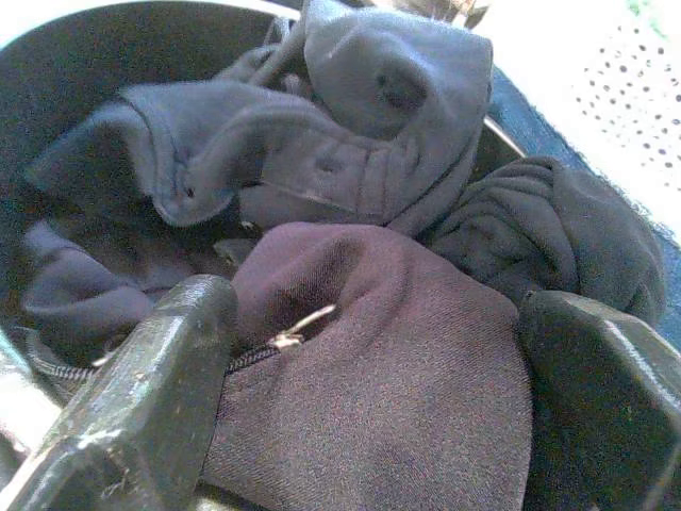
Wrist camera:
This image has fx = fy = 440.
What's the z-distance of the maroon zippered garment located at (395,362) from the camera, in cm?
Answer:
8.9 centimeters
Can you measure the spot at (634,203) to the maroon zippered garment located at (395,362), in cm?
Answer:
22.2 centimeters
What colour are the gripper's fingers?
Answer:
Dark grey or black
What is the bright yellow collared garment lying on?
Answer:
The collared garment is dark bluish grey, not yellow; it's on other clothes.
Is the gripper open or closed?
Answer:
Open
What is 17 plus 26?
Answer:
43
